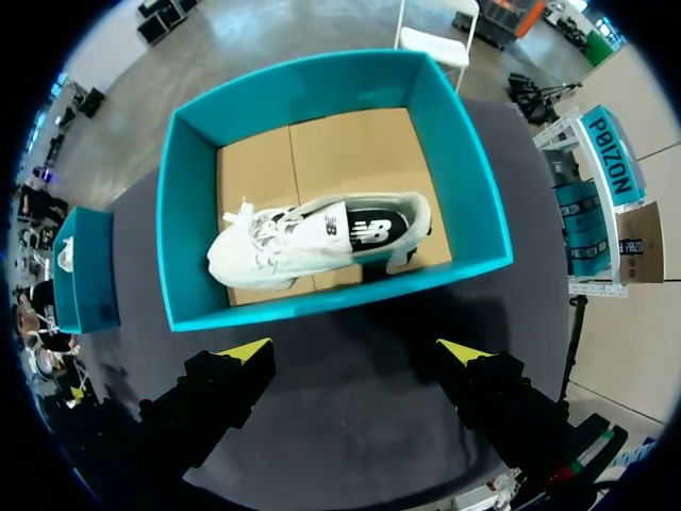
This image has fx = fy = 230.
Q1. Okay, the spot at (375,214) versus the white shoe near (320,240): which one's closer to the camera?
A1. white shoe near (320,240)

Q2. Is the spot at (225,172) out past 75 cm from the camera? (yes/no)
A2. No

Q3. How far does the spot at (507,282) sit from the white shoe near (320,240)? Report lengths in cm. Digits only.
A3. 32.4

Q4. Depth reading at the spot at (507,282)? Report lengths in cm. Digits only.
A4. 32.7

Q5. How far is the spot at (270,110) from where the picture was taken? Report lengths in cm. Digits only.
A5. 27.0

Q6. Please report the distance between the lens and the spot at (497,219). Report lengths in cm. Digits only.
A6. 19.3

